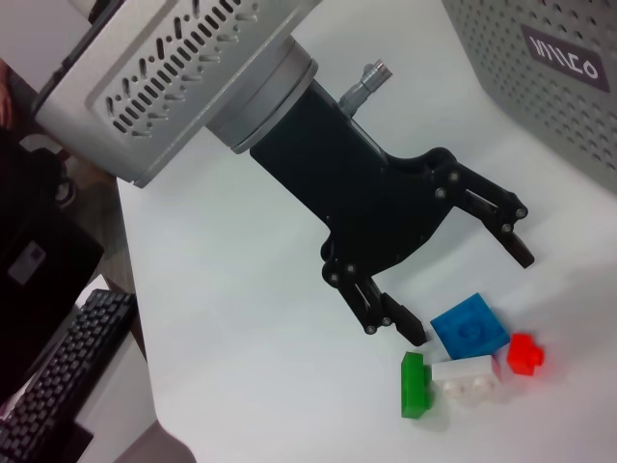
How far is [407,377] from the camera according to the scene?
312mm

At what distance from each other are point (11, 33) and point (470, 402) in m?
0.605

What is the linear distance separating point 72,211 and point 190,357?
2272mm

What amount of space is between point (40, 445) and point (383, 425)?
0.600 metres

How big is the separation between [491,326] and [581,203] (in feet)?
0.302

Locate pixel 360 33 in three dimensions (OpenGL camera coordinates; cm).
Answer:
(4.5, 20.1, -58.5)

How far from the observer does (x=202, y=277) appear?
484 mm

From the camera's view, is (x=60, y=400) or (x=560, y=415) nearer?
(x=560, y=415)

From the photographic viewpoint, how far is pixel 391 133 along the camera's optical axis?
46.3cm

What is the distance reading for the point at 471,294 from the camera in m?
0.338

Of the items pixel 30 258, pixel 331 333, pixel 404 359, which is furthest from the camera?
pixel 30 258

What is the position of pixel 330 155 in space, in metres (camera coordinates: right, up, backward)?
(0.007, 0.035, -0.258)

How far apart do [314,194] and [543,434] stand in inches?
6.07

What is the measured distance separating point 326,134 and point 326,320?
166 millimetres

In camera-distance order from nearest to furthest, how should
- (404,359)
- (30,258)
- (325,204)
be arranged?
1. (325,204)
2. (404,359)
3. (30,258)

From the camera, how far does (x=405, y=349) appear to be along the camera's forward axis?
34.0 cm

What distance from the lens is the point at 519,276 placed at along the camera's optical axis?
1.079 feet

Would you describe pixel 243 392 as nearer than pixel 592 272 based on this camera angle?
No

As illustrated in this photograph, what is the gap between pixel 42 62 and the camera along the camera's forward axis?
25.95 inches

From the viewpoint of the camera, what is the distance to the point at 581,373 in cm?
28.1

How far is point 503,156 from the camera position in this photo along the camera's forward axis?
387 millimetres

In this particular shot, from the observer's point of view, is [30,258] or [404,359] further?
[30,258]

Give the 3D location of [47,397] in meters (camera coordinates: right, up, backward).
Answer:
(-0.364, -0.222, -0.805)
